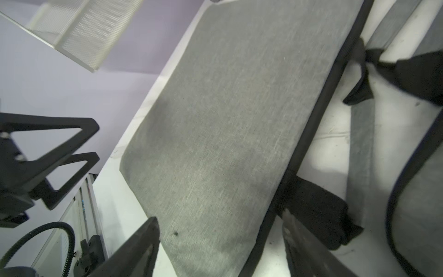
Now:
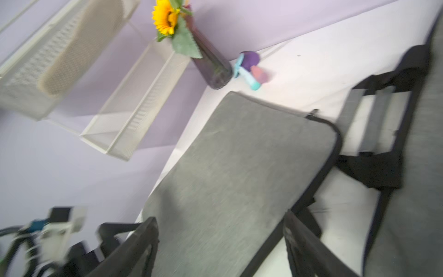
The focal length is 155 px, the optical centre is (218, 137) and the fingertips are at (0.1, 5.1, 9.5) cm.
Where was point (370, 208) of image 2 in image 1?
[416, 130]
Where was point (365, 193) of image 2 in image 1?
[413, 112]
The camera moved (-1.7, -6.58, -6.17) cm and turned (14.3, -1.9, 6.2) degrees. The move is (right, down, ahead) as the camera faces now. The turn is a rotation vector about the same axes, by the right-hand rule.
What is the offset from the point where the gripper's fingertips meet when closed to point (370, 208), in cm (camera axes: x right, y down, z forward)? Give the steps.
Same point in image 1: (416, 130)
Lens distortion: small
Corrected for the turn = (416, 130) rotated by (-14.3, 1.9, -6.2) degrees = (431, 147)
Shift in x = 431 - 370 = 61 px
Pixels from centre = 431 - 218 = 213 px
Depth = (focal length × move right - pixels from centre × move ahead) / shift = (155 × (-1.7) - 213 × (-6.17)) / 61 = (-263.5 - (-1314.21)) / 61 = 1050.71 / 61 = 17.2 cm
Right of the camera ≈ 16.8 cm
Down from the camera ≈ 7.4 cm
From the fingertips = (right, down, depth) - fingertips = (16.8, 7.4, 17.2) - (0.1, 5.1, 9.5) = (16.7, 2.3, 7.7) cm
Would the fingertips close on that exact spot? no
